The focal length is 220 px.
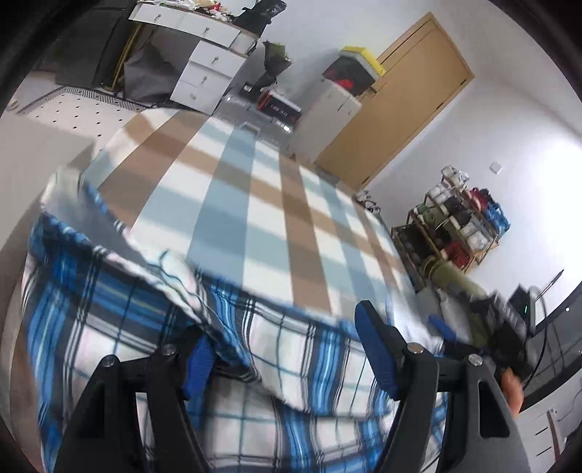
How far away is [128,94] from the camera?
924mm

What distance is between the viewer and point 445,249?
1236 mm

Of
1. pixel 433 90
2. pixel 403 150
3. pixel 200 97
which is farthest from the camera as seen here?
pixel 403 150

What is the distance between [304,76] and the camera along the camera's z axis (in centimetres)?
136.5

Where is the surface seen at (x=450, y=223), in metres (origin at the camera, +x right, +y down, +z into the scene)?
(1.033, -0.164, 1.175)

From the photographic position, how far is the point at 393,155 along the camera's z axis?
2.16m

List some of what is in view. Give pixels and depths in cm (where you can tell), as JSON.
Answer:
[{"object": "olive-green sleeve", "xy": [462, 287]}, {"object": "wooden rack", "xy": [458, 226], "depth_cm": 111.3}, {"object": "light wooden door", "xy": [400, 95], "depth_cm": 160.4}, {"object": "white drawer desk", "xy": [204, 62]}, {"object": "pale cabinet", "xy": [333, 109], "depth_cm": 122.7}]

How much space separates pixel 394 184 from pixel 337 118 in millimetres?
1179

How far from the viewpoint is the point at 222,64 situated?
3.064 feet

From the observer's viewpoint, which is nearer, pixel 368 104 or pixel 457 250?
pixel 457 250

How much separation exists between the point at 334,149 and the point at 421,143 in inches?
41.06

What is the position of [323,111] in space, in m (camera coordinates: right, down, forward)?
(0.213, -0.884, 1.237)

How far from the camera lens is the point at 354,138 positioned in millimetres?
1954

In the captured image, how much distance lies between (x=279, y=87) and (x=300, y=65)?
0.35 meters

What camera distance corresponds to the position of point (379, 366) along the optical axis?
0.08m

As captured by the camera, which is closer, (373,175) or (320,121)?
(320,121)

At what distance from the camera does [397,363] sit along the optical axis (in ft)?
0.22

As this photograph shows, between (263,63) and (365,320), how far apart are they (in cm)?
178.7
